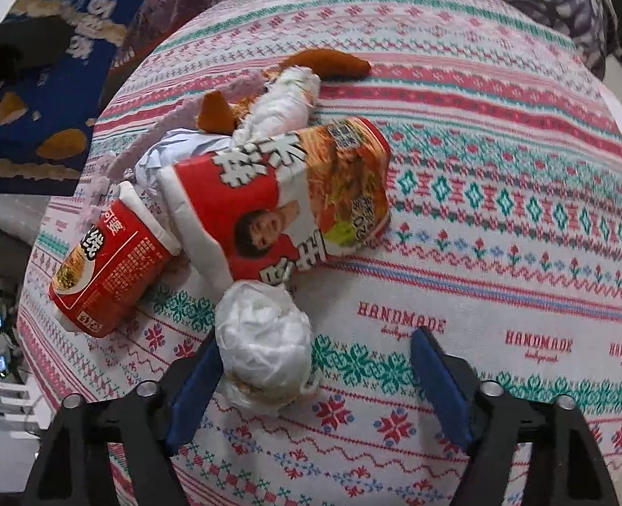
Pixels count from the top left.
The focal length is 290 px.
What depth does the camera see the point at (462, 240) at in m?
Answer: 0.12 metres
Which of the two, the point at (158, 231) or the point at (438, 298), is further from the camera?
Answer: the point at (158, 231)
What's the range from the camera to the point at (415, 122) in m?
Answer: 0.15 metres
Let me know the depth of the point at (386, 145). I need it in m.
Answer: 0.11 metres
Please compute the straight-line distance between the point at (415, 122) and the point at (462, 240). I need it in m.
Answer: 0.08 metres
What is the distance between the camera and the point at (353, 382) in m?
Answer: 0.12 metres
